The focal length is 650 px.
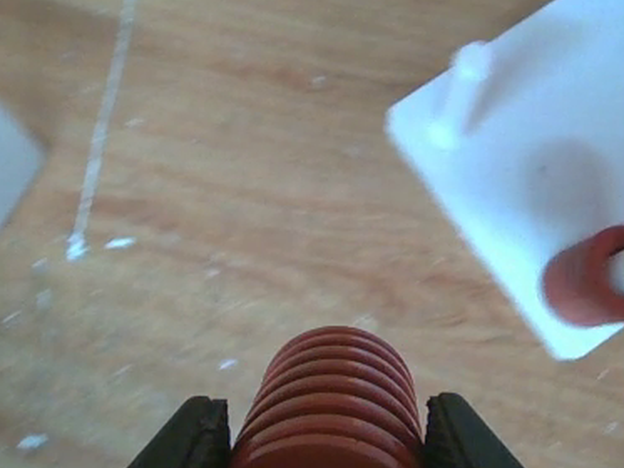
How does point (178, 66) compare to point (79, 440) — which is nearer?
point (79, 440)

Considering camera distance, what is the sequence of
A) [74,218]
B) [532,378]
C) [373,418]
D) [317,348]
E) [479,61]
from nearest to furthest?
1. [373,418]
2. [317,348]
3. [479,61]
4. [532,378]
5. [74,218]

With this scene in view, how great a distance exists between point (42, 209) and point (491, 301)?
0.192 meters

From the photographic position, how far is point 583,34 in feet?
0.855

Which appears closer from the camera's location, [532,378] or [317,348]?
[317,348]

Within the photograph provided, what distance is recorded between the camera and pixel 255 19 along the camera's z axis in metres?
0.290

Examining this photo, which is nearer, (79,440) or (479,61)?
(479,61)

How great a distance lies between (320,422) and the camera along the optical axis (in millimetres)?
85

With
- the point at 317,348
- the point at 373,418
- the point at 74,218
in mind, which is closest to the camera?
the point at 373,418

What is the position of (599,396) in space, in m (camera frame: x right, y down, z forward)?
(0.110, 0.062, 0.249)

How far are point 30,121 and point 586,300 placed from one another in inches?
9.41

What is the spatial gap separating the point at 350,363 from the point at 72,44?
0.248m

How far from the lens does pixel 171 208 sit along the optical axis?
0.276 metres

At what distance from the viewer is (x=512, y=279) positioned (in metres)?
0.248

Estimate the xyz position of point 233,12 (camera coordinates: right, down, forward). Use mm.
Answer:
(-36, -101, 291)

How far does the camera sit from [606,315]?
200 millimetres

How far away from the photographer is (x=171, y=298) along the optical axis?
0.269 metres

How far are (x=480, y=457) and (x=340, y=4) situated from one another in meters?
0.251

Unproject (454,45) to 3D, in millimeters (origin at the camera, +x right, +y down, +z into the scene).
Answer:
(62, -83, 280)

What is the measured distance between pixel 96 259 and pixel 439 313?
0.143 m

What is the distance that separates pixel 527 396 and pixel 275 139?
145mm

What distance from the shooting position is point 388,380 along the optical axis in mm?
103

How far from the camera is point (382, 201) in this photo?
0.270 meters
